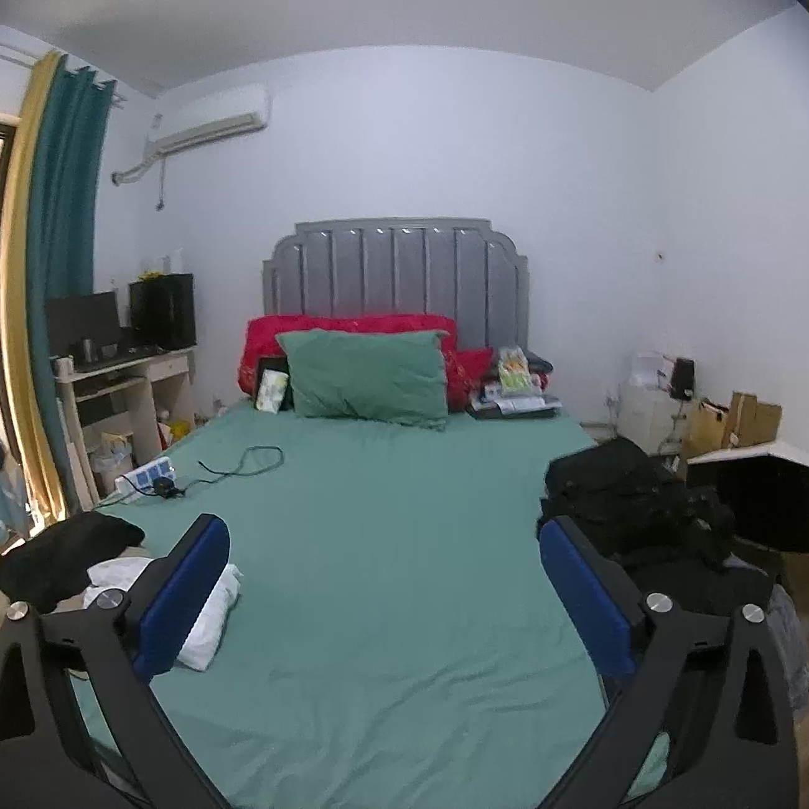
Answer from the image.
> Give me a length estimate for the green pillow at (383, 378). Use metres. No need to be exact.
0.61 metres
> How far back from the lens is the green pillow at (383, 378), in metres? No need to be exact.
1.41 metres
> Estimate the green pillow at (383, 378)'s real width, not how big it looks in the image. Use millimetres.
327 millimetres
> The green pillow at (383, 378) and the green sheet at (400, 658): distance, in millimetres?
1065 millimetres
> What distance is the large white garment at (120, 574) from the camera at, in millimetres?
499 millimetres
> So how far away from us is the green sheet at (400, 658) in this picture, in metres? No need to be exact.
0.46 metres
